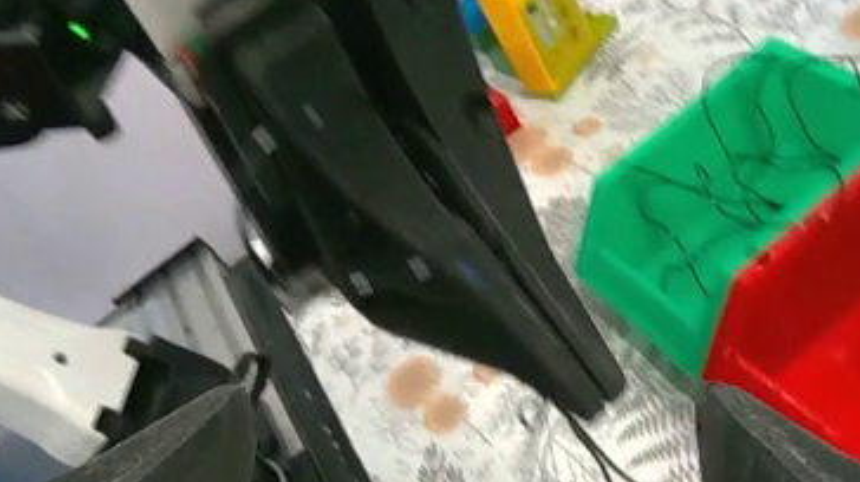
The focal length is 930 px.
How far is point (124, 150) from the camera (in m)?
0.764
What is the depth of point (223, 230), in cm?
83.9
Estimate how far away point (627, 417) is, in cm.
53.1
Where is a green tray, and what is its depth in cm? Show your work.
Location: (790, 102)
Endpoints: (619, 313), (830, 61)
Apparent size = sqrt((830 - 619)^2 + (313 - 61)^2) = 329 px
Actual size ≈ 18.5 cm
Depth = focal length * actual size / apparent size = 930 * 18.5 / 329 = 52.3 cm
